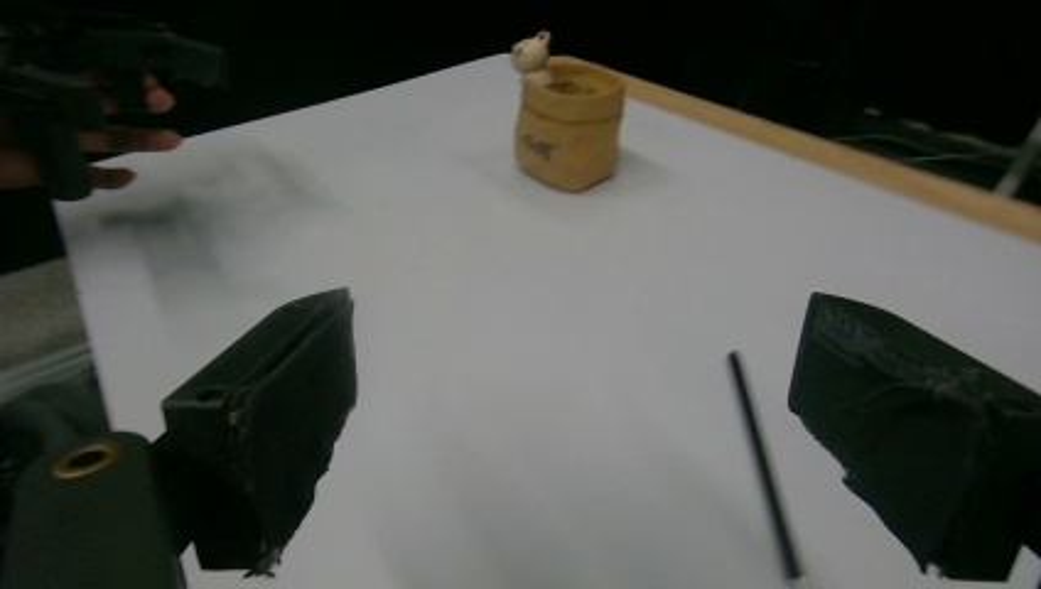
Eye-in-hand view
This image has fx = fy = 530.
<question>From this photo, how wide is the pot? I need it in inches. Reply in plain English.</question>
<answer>3in, roughly.</answer>
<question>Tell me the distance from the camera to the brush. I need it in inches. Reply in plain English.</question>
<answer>Roughly 9in from the viewpoint.</answer>
